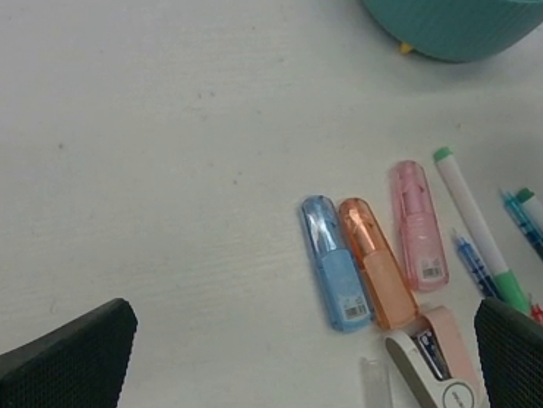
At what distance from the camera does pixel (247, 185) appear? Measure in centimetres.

Close to 36.0 centimetres.

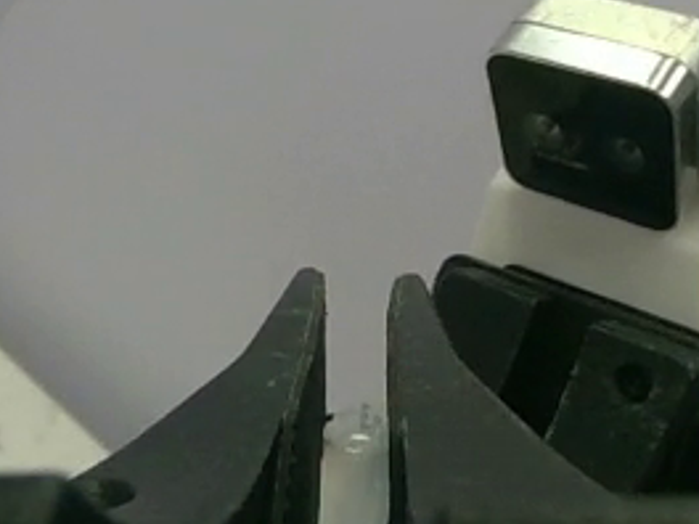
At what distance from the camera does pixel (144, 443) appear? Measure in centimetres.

Close to 9.3 centimetres.

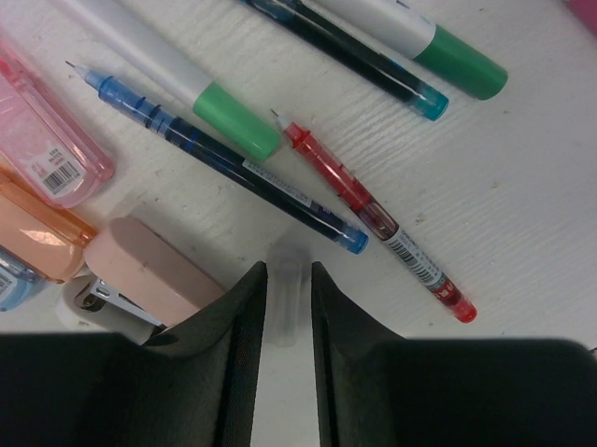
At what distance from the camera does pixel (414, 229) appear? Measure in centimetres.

Close to 15.0 centimetres.

